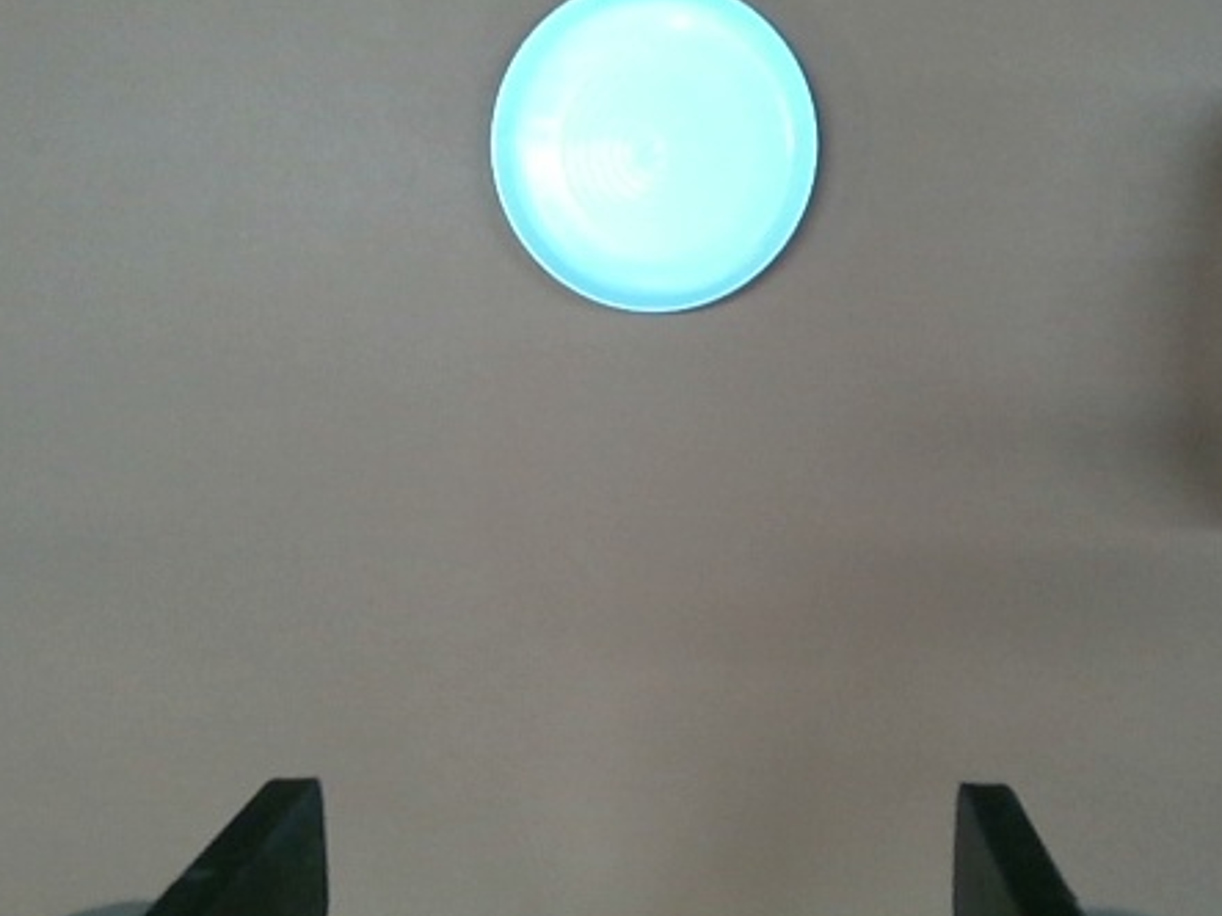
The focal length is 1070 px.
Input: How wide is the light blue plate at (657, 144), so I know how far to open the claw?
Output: I'd put it at 18.6cm.
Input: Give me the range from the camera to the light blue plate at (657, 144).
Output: It's roughly 61.8cm from the lens.
